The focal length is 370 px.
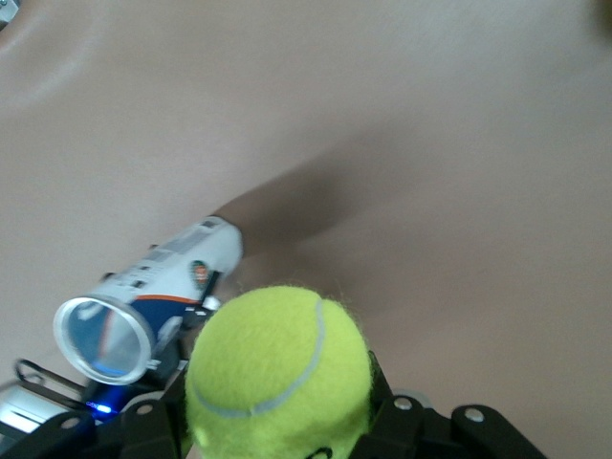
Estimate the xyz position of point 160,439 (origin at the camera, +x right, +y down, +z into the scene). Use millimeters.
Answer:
(-37, 52, 91)

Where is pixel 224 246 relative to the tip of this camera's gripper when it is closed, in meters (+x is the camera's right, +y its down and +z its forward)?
(-0.083, -0.043, 0.252)

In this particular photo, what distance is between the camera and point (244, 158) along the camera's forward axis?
0.42 metres

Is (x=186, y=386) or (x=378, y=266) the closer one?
(x=186, y=386)

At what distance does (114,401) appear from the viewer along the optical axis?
12.95 inches

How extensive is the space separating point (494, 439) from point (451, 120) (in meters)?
0.33

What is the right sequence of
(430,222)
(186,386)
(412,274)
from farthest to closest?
1. (412,274)
2. (430,222)
3. (186,386)

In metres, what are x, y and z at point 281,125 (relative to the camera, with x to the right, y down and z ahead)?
(-0.029, -0.115, 0.402)

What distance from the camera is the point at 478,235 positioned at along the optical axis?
0.41 meters

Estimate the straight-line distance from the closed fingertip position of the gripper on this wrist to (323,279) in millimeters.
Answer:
304

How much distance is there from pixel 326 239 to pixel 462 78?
0.724ft

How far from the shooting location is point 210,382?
11.5 centimetres

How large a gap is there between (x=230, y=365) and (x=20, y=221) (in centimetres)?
55.9

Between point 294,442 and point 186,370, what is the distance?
0.05 metres

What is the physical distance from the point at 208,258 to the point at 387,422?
30.3 cm

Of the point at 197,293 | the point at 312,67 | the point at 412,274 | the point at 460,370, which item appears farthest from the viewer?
the point at 460,370

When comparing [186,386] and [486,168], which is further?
[486,168]

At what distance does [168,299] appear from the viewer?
30.8 centimetres

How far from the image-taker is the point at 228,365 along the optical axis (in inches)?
4.52

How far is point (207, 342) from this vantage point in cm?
12.5

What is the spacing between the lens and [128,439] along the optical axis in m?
0.10

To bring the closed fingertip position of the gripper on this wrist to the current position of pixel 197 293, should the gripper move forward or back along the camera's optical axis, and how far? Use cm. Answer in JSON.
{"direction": "forward", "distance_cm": 18.5}

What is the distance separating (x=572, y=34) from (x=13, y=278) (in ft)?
2.51

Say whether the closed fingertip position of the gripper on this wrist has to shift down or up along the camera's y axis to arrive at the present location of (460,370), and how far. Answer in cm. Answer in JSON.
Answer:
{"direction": "down", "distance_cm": 12.3}

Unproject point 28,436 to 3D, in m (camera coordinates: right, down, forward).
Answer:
(-0.075, 0.055, 0.098)

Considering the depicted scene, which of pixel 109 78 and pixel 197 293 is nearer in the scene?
pixel 197 293

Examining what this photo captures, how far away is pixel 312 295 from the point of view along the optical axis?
0.14 meters
